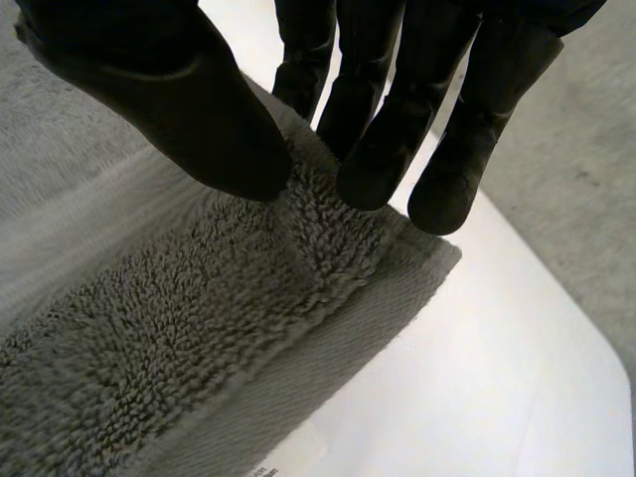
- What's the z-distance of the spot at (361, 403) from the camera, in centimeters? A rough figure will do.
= 22
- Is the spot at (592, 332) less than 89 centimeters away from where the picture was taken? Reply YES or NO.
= YES
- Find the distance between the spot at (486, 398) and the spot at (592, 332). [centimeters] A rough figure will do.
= 32
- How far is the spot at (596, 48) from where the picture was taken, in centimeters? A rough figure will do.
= 44
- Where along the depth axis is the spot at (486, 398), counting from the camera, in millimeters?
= 293
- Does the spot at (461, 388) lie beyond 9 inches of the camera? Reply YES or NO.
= YES
